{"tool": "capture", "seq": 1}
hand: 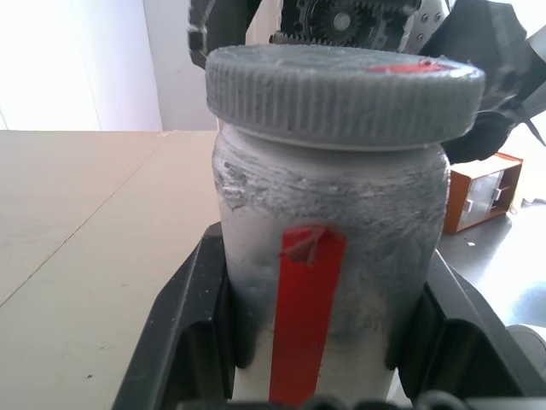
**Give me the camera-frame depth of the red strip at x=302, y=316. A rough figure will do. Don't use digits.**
Six centimetres.

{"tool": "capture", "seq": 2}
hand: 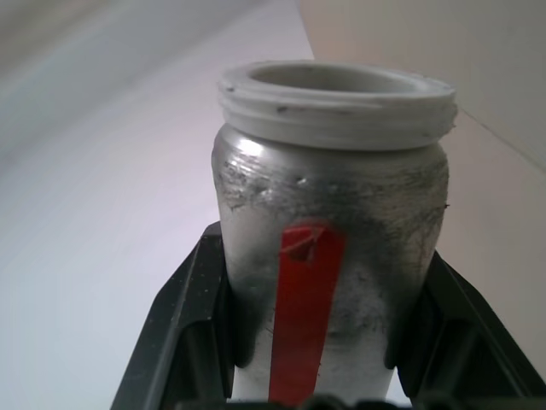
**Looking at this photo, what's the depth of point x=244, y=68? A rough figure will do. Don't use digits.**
Seven centimetres.

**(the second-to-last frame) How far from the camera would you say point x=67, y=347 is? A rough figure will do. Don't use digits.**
Twenty-four centimetres.

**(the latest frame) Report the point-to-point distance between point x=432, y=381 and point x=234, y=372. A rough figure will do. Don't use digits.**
Four centimetres.

